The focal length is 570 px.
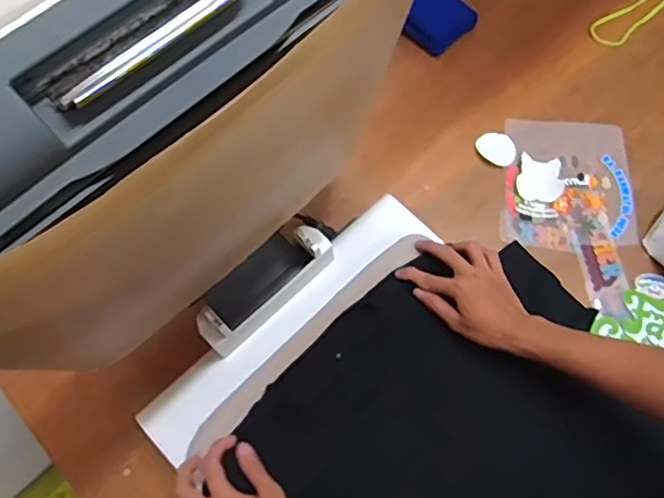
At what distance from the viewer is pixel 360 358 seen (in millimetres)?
669

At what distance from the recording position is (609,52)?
941 millimetres

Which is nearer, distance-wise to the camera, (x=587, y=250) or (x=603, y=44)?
(x=587, y=250)

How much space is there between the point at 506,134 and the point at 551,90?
0.428ft

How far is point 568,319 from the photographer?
778 millimetres

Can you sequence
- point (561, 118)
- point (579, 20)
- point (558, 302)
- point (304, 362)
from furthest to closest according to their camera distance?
point (579, 20) > point (561, 118) > point (558, 302) > point (304, 362)

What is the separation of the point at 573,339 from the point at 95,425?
0.58 metres

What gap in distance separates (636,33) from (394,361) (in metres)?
0.73

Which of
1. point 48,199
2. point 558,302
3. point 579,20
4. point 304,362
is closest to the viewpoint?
point 48,199

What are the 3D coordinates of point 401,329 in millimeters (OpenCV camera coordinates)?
(83, 95, 669)

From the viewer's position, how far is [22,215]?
0.925ft

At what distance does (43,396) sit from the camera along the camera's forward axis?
2.401 ft

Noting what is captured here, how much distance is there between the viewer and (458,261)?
0.66 meters

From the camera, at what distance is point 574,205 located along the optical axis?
836 millimetres

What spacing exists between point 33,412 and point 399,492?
1.547 ft

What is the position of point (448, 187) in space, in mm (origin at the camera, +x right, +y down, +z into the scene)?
(179, -94, 862)

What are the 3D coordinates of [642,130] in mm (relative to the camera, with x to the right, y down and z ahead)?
(496, -189, 880)

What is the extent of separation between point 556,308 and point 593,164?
0.24 meters

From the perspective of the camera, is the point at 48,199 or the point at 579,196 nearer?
the point at 48,199

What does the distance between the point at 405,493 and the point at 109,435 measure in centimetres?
37.6

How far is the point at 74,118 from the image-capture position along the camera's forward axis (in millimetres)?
286

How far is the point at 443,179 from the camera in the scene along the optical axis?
2.836 feet
